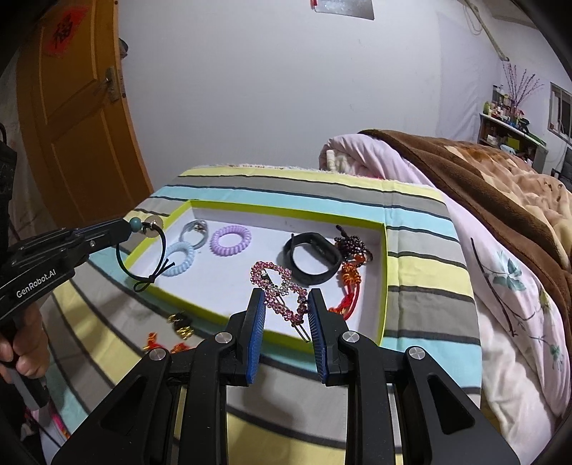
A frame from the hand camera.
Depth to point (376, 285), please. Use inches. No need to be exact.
8 inches
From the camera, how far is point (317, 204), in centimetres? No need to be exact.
33 centimetres
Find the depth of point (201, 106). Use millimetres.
1029 millimetres
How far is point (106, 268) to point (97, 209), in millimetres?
1136 millimetres
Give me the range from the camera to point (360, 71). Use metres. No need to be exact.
1.00 metres
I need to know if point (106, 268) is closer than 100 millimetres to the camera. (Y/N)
N
